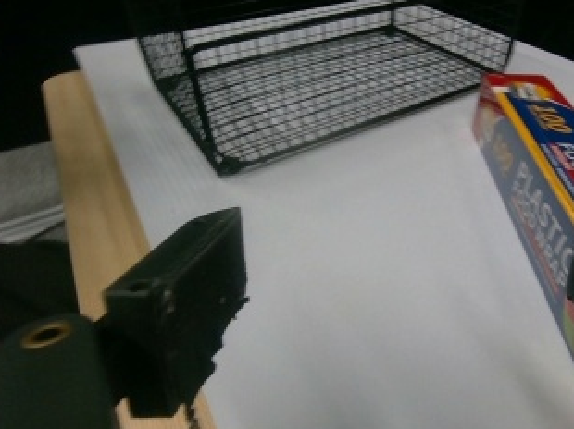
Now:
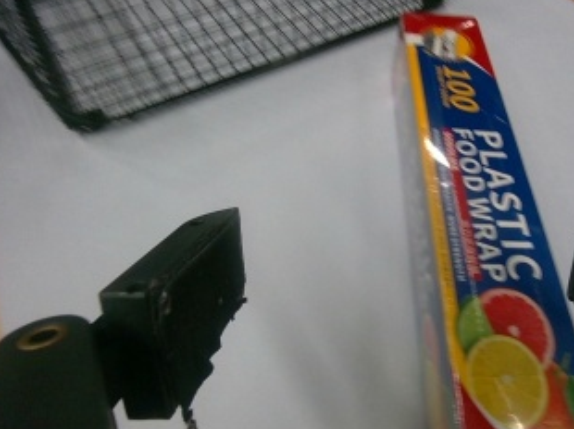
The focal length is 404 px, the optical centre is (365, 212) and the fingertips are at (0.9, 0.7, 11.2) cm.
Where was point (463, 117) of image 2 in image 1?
[562, 136]
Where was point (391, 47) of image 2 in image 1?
[465, 109]
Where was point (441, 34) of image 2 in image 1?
[522, 85]
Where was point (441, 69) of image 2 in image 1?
[531, 106]
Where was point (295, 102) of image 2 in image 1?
[397, 149]
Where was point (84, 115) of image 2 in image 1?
[225, 159]
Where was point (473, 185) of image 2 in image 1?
out of view
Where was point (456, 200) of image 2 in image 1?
out of view
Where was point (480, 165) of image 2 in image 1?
out of view
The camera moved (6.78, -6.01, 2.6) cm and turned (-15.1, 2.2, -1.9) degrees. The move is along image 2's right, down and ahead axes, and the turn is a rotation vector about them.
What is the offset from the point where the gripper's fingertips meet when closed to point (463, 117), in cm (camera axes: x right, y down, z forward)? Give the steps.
Same point in image 1: (562, 136)
Lens distortion: small
Without the rotation = (562, 136) rotated by (15.1, -2.2, 1.9) degrees = (564, 27)
Shift in x = 564 − 463 = 101 px
Pixels from centre = 564 − 365 = 199 px
Depth = (focal length × move right − pixels from centre × move ahead) ÷ shift = (404 × 6.78 − 199 × 2.6) ÷ 101 = (2739.12 − 517.4) ÷ 101 = 2221.72 ÷ 101 = 22.0 cm
Right of the camera = (x − centre x) × depth ÷ focal length = (463 − 365) × 22.0 ÷ 404 = 5.3 cm
Down from the camera = (y − centre y) × depth ÷ focal length = (117 − 212) × 22.0 ÷ 404 = -5.2 cm
Offset = (right, down, depth) − fingertips = (5.3, -5.2, 22.0) − (0.9, 0.7, 11.2) = (4.4, -5.9, 10.8) cm
Is that point where the fingertips would close? no
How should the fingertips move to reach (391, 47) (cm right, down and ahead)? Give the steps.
Same point in image 1: (465, 109)
Lens distortion: small
Without the rotation = (465, 109) rotated by (15.1, -2.2, 1.9) degrees = (464, -10)
Shift in x = 464 − 391 = 73 px
Pixels from centre = 464 − 365 = 99 px
Depth = (focal length × move right − pixels from centre × move ahead) ÷ shift = (404 × 6.78 − 99 × 2.6) ÷ 73 = (2739.12 − 257.4) ÷ 73 = 2481.72 ÷ 73 = 34.0 cm
Right of the camera = (x − centre x) × depth ÷ focal length = (391 − 365) × 34.0 ÷ 404 = 2.2 cm
Down from the camera = (y − centre y) × depth ÷ focal length = (47 − 212) × 34.0 ÷ 404 = -13.9 cm
Offset = (right, down, depth) − fingertips = (2.2, -13.9, 34.0) − (0.9, 0.7, 11.2) = (1.3, -14.6, 22.8) cm
Is that point where the fingertips would close? no
